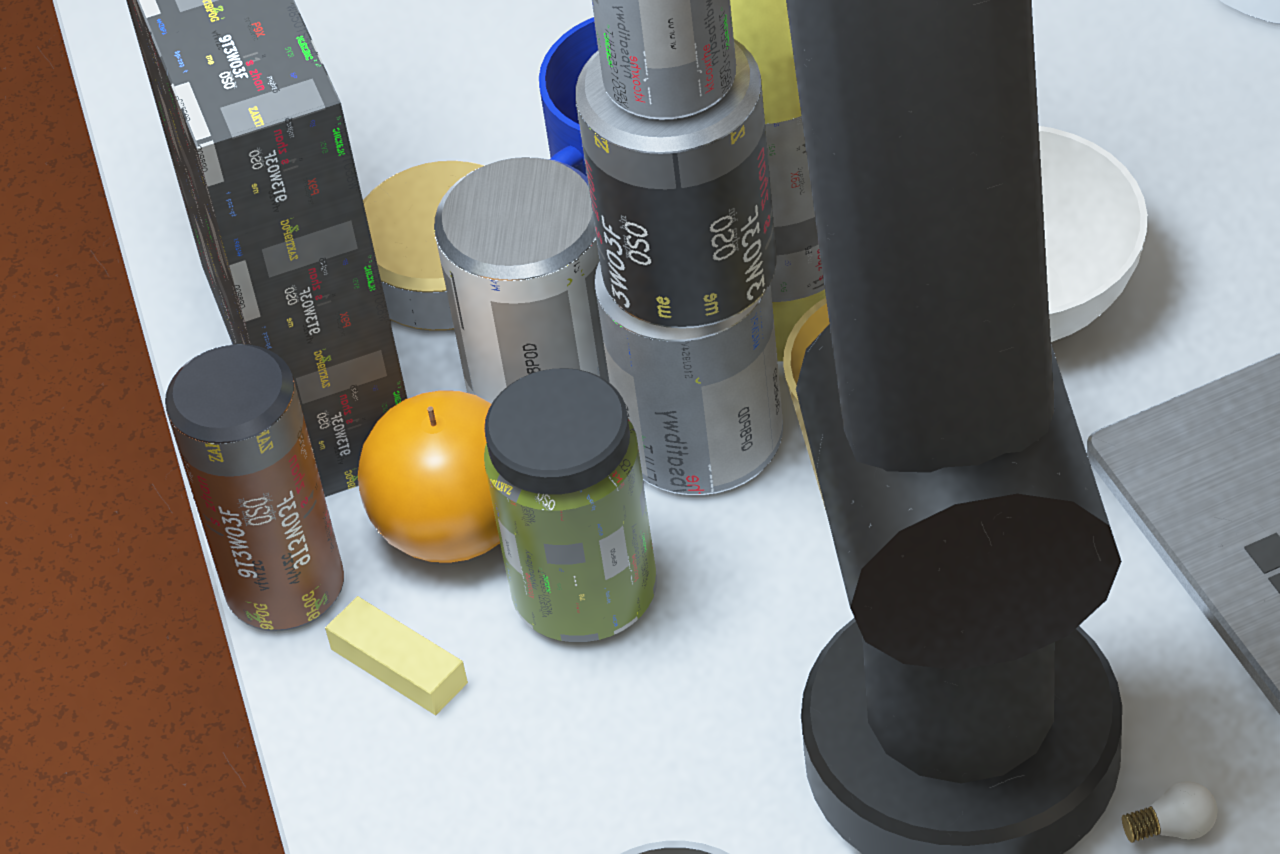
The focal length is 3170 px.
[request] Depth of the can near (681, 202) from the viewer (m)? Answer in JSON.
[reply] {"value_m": 1.3}
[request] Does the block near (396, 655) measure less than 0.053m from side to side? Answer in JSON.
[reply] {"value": true}
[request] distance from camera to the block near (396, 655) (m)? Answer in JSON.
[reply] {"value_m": 1.3}
